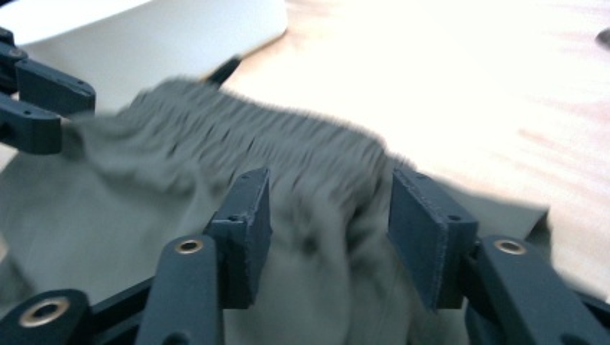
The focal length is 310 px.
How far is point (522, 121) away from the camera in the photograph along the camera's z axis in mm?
219

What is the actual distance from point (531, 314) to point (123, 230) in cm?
17.7

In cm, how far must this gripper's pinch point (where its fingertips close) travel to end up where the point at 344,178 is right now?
5.6

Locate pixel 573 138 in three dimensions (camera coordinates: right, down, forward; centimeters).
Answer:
(17.4, -2.2, 20.1)

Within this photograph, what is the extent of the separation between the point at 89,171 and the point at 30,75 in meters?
0.058

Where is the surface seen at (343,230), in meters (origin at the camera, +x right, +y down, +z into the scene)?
(0.019, 0.028, 0.151)

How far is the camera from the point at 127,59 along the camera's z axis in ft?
0.934

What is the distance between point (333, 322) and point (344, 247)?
1.40 inches

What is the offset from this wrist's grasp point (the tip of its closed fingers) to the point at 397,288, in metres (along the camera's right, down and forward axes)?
(0.030, 0.042, 0.017)

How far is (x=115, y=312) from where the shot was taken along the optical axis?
2.32 inches

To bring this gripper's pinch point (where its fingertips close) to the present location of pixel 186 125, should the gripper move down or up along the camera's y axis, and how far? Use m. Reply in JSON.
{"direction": "up", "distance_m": 0.036}

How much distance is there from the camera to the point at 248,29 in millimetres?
349

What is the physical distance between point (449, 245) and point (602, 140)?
20.4 cm

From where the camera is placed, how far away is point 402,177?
0.312ft

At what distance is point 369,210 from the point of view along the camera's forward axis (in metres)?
0.170

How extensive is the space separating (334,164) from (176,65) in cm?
23.2

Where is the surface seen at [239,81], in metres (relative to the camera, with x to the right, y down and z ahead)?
(-0.069, -0.097, 0.334)

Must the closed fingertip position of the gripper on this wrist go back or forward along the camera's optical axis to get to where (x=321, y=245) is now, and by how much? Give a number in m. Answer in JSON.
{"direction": "forward", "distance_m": 0.031}

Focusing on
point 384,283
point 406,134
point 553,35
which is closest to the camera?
point 384,283

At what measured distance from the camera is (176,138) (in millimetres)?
190

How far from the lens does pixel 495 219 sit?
165mm

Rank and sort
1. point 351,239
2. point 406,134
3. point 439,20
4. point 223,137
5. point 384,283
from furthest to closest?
point 439,20, point 406,134, point 223,137, point 351,239, point 384,283

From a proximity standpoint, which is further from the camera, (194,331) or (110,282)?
(110,282)

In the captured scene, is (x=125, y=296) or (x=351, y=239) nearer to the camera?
(x=125, y=296)

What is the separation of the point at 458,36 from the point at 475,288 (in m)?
0.320

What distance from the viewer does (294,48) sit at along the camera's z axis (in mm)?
364

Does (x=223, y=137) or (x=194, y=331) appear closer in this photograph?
(x=194, y=331)
